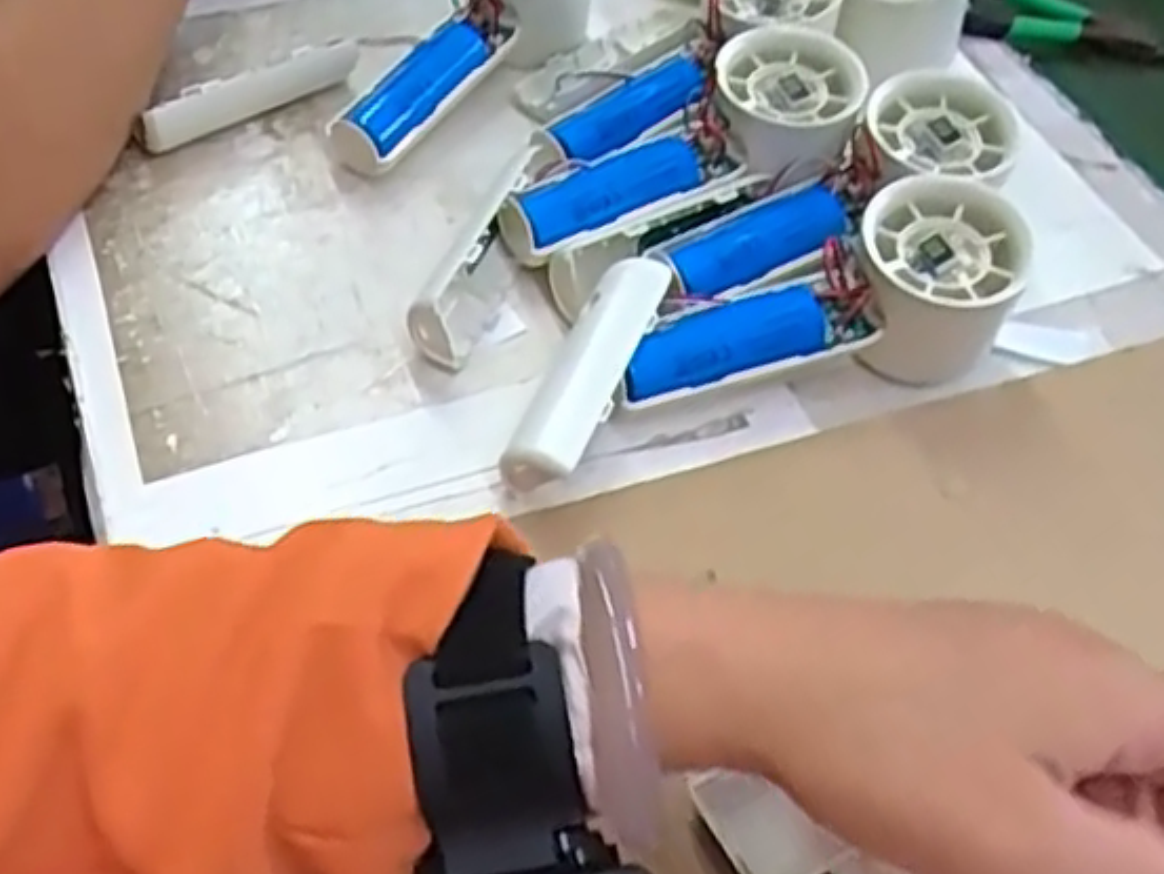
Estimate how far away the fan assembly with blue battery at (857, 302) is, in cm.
42.8
